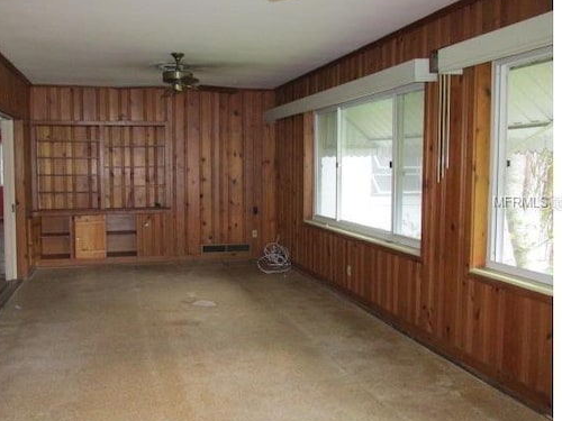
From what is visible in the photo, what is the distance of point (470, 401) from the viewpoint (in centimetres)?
334

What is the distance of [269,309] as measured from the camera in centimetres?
542

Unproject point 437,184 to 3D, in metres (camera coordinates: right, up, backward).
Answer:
(1.16, 0.19, -4.21)

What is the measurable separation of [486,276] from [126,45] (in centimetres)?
366

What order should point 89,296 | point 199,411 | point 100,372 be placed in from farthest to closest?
1. point 89,296
2. point 100,372
3. point 199,411

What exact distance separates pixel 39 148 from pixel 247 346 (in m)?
5.04

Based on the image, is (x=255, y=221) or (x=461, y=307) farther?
(x=255, y=221)

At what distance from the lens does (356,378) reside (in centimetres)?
367

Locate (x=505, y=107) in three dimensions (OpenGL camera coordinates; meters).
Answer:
(1.44, 0.67, -3.66)

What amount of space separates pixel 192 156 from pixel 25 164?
2239 millimetres

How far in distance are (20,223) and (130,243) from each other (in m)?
1.80

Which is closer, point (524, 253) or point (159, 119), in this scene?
point (524, 253)

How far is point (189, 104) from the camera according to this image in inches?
315

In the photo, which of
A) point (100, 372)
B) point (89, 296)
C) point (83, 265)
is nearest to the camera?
point (100, 372)

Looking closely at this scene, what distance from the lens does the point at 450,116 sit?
400 centimetres

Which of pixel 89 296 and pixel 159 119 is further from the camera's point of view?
pixel 159 119

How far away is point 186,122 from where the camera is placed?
316 inches

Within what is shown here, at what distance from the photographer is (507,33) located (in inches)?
131

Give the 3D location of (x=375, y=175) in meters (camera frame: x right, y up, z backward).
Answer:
(0.92, 0.34, -5.50)

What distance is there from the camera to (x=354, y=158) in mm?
6050

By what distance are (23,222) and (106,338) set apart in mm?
2977

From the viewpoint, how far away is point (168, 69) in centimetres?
607

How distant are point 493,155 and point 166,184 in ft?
17.3
